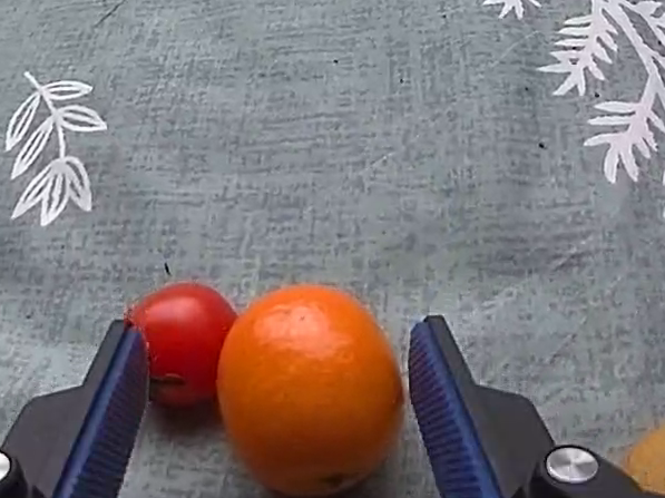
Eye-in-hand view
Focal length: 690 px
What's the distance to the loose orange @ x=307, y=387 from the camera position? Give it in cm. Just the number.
11
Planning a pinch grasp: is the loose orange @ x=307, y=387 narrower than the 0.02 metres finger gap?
no
